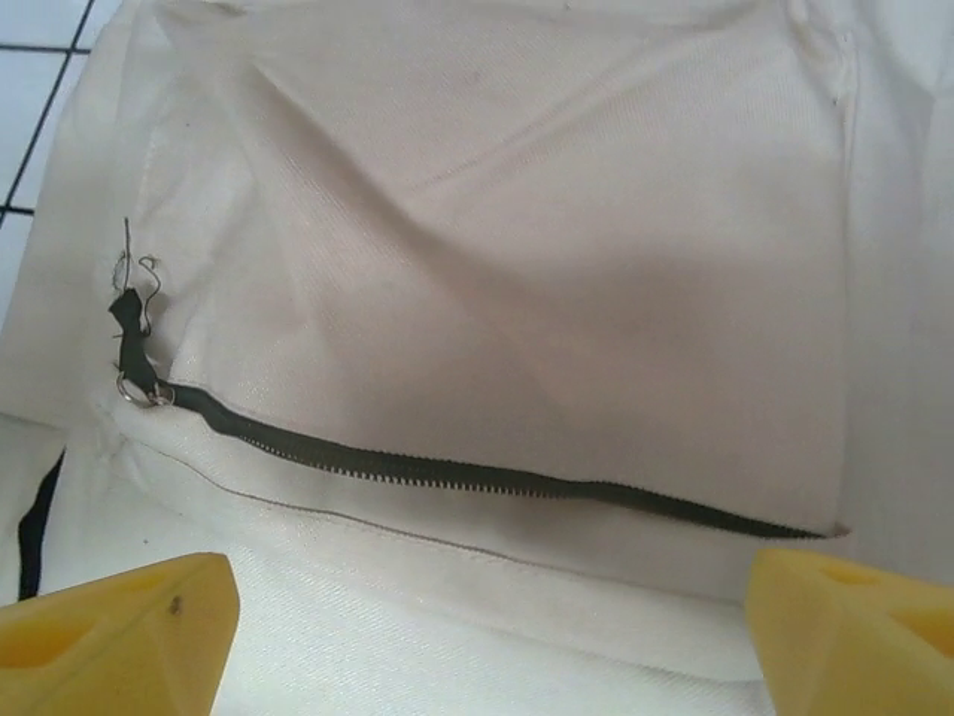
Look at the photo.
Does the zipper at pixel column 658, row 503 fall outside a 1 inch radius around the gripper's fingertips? Yes
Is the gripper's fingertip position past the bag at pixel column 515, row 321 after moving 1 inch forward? No
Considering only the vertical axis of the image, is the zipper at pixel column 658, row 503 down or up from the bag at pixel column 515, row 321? Down
